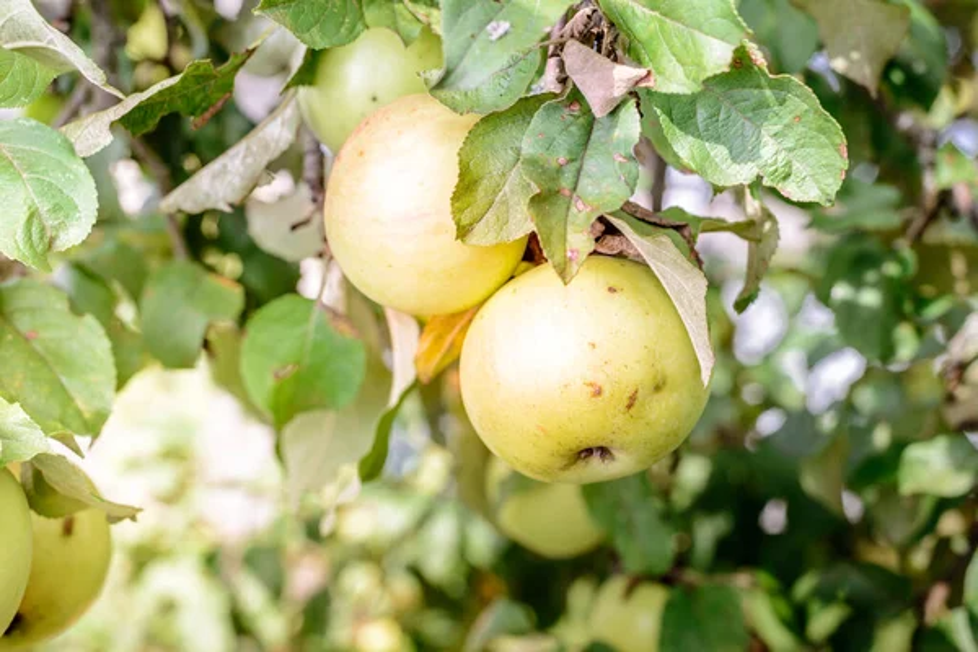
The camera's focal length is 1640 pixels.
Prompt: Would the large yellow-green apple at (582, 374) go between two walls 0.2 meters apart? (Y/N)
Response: Y.

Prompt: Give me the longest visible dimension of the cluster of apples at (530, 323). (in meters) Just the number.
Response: 0.163

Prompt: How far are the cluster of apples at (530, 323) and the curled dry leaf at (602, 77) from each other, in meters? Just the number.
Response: 0.079

